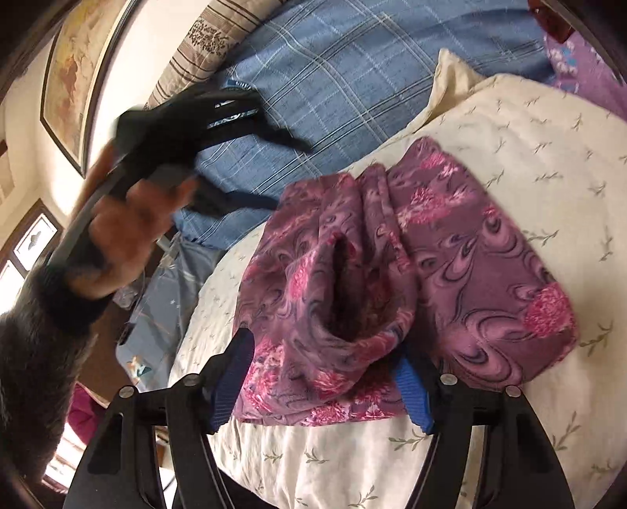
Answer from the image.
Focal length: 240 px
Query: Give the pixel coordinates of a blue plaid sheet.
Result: (352, 78)
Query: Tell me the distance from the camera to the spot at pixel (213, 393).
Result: 2.7 in
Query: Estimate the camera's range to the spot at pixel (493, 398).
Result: 2.4 in
